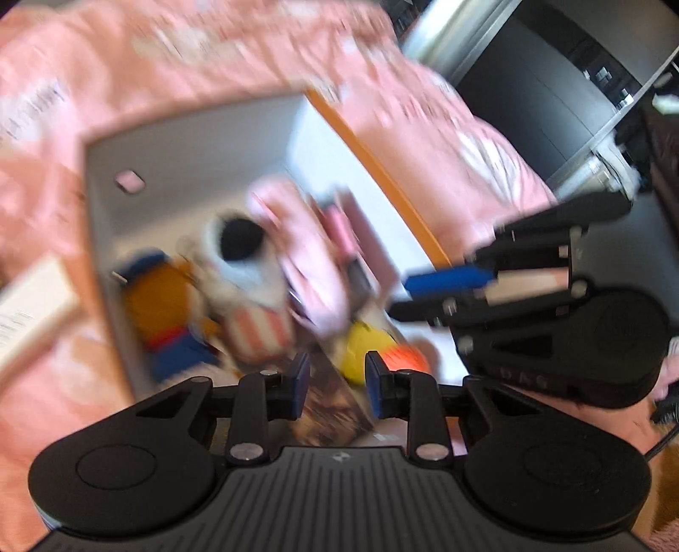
the surface at [415, 123] vs the surface at [565, 116] nearer camera: The surface at [415, 123]
camera-to-surface at [316, 145] distance: 13 in
depth at the surface at [293, 96]: 11 in
Euclidean the surface at [549, 474]–the surface at [415, 123]: 17 in
closer to viewer the surface at [280, 207] vs the surface at [549, 474]: The surface at [549, 474]
